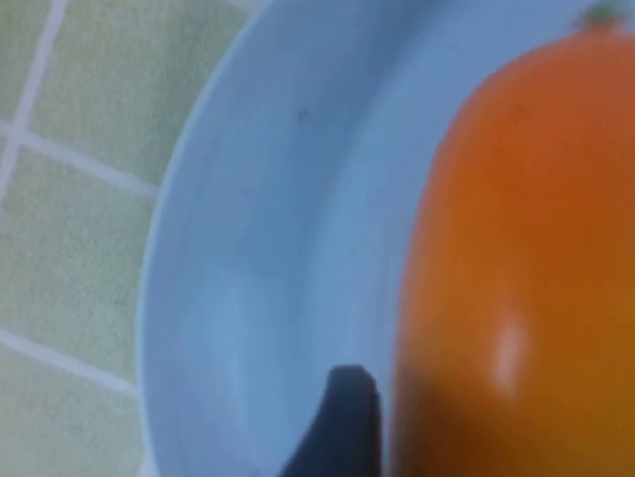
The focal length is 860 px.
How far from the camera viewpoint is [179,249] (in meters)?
0.193

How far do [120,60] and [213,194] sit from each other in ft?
0.151

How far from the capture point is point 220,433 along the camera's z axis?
19.6 cm

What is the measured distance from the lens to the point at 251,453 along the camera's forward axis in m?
0.196

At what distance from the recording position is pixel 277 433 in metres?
0.196

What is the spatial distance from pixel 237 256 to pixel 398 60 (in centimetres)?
5.6

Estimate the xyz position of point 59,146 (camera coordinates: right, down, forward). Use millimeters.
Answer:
(-64, -23, 216)

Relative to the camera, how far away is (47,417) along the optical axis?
0.224 meters

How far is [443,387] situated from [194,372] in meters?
0.099

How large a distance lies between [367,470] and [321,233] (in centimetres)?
11.1

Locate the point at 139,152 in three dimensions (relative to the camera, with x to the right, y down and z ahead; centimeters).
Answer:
(-4.4, -2.1, 21.4)

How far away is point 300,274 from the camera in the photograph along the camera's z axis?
19.6 cm

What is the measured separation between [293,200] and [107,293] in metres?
0.058

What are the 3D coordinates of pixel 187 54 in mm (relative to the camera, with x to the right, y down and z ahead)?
(-31, -44, 210)

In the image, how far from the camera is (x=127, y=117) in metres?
0.213

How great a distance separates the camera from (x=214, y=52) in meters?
0.209

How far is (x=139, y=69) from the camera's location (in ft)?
0.695

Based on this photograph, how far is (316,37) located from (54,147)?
0.074 metres
